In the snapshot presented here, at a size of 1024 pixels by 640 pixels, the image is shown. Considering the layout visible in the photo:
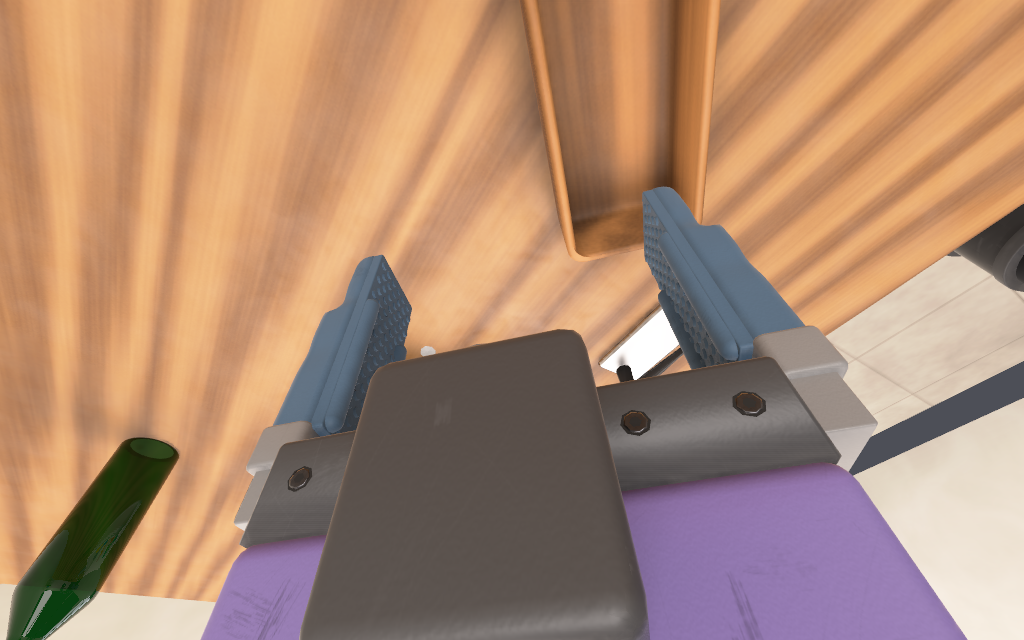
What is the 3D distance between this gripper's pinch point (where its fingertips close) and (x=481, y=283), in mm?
207

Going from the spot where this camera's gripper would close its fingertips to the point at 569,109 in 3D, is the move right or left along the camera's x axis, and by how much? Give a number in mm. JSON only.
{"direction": "right", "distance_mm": 36}

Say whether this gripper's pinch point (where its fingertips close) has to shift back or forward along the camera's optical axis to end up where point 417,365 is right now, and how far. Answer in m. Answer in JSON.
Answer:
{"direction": "back", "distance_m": 0.099}

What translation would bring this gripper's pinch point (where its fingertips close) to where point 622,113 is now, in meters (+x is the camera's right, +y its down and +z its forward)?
(0.071, -0.111, 0.113)

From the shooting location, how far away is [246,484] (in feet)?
1.865

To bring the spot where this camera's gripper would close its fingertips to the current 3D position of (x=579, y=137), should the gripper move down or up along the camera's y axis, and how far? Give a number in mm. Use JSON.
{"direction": "up", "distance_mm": 99}

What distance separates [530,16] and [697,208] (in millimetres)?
149

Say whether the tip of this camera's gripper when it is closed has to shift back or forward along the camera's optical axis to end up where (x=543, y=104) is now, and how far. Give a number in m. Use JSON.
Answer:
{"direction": "forward", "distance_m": 0.062}

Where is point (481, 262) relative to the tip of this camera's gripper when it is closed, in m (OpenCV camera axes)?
(-0.027, -0.024, 0.190)

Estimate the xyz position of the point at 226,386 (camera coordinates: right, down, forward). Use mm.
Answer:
(-300, 70, 433)

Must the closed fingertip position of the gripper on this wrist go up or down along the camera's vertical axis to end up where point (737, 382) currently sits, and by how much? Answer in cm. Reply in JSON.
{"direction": "down", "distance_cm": 3.5}

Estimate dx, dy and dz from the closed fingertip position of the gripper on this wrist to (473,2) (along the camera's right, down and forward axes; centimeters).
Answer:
(-2.3, -15.4, 7.5)

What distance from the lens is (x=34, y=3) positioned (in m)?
0.221

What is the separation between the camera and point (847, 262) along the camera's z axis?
36.7 centimetres

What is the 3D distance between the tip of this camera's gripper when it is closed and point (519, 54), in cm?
16.4

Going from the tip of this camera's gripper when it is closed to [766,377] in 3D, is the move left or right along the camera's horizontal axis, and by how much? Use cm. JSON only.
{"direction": "right", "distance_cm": 4.0}

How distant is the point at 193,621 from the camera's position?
198.1 cm

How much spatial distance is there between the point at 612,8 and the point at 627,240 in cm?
13.4

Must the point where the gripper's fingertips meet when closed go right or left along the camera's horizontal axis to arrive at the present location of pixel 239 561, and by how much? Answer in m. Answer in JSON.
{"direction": "left", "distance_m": 0.045}

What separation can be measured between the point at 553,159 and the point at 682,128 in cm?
8.8
